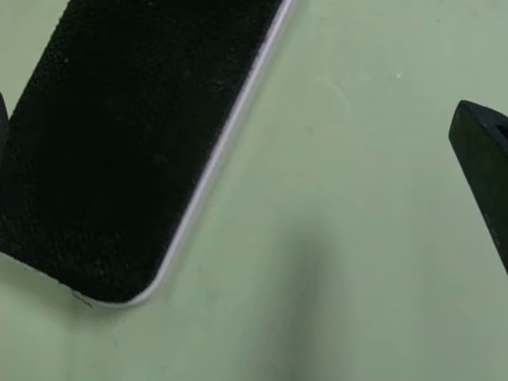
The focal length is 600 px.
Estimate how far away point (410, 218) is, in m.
0.18
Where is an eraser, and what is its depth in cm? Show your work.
Location: (150, 76)
Endpoints: (53, 32), (236, 120)
Apparent size = √((236 − 53)² + (120 − 32)²) = 203 px
Real size ≈ 5.8 cm
Depth = focal length × real size ÷ apparent size = 600 × 5.8 ÷ 203 = 17.1 cm
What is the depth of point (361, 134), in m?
0.19
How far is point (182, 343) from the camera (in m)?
0.18
